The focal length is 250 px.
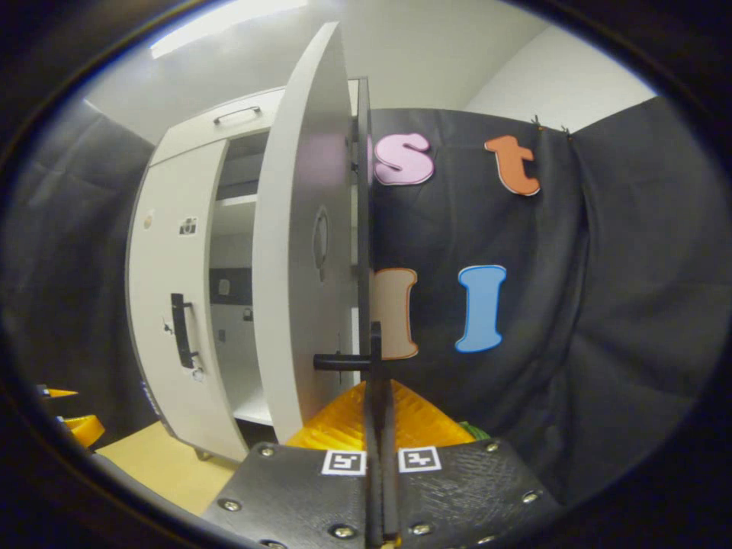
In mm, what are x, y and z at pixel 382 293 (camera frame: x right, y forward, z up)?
(47, 696, -63)

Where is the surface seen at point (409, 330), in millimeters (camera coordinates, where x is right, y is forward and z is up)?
(128, 701, -189)

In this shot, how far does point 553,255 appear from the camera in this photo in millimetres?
635

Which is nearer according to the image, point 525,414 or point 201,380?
point 201,380

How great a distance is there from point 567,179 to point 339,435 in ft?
3.399

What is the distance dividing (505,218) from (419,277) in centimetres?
35.8

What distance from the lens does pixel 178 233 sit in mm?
372

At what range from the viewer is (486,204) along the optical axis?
67.5 centimetres

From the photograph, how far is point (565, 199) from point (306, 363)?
955 millimetres

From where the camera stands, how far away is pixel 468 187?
68.2 centimetres

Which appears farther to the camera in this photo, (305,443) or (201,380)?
(201,380)

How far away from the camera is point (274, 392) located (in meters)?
0.102

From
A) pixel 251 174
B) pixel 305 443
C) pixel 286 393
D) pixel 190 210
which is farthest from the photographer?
pixel 251 174

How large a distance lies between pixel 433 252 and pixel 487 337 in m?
0.356

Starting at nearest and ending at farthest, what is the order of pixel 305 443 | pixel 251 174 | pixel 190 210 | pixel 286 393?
pixel 305 443 → pixel 286 393 → pixel 190 210 → pixel 251 174

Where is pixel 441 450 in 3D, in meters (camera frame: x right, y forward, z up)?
(0.025, 0.060, -0.068)

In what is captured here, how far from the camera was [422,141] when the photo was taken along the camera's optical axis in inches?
27.70

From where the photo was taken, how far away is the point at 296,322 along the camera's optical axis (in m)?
0.115

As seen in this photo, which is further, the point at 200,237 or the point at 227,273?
the point at 227,273

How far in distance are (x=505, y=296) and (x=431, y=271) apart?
0.262 metres

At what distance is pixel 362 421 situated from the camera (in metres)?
0.092

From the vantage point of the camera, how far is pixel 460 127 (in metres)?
0.693

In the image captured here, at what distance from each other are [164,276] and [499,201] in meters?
0.926
